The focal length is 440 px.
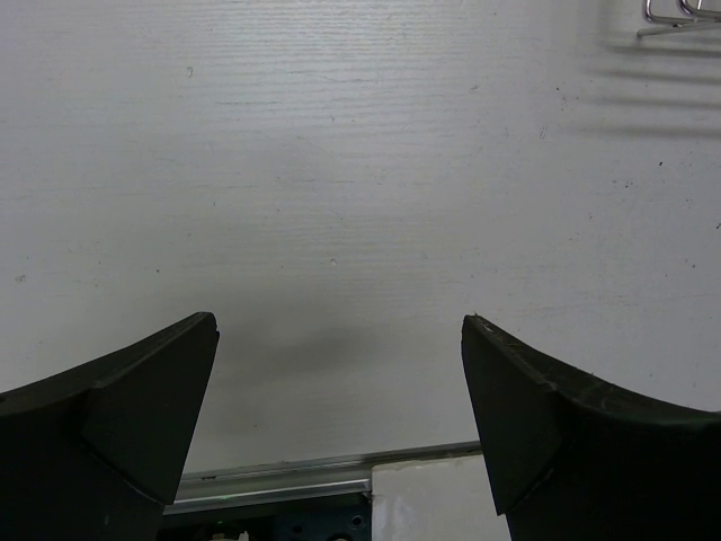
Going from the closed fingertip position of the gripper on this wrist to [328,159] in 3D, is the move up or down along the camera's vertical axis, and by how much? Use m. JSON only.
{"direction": "up", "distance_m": 0.080}

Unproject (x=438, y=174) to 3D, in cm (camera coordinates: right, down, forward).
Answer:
(5.0, -5.8, 25.5)

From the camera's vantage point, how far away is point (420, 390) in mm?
288

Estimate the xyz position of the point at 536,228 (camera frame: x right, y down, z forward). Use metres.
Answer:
(0.114, -0.029, 0.271)

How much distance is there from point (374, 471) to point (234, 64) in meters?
0.260

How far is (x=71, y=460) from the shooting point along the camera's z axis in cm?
7.6

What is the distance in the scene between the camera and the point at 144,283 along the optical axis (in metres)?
0.248

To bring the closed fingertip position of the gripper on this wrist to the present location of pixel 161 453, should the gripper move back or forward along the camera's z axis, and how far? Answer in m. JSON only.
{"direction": "back", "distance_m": 0.040}

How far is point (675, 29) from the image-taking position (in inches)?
9.93

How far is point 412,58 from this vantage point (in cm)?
23.7

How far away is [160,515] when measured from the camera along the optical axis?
0.111 meters

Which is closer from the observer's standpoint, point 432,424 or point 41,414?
point 41,414

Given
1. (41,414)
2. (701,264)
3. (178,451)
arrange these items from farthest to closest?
(701,264) > (178,451) > (41,414)

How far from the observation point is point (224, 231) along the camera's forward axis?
0.808 ft

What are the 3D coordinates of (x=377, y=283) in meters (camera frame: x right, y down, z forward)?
(0.016, 0.005, 0.266)

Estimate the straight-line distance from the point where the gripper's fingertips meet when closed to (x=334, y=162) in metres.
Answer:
0.124

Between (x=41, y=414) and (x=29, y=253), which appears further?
(x=29, y=253)

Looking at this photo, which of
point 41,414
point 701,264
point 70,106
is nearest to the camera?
point 41,414

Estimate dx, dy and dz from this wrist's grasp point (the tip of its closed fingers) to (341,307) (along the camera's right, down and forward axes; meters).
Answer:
(-0.001, 0.003, 0.117)

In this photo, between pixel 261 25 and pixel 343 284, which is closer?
pixel 261 25

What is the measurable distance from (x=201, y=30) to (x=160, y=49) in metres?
0.022

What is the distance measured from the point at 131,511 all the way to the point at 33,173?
203mm

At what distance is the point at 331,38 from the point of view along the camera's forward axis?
229 millimetres

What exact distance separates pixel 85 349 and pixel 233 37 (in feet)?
0.626

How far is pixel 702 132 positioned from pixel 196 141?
0.989 feet

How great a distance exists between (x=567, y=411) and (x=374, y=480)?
0.247 meters

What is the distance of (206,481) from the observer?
285 mm
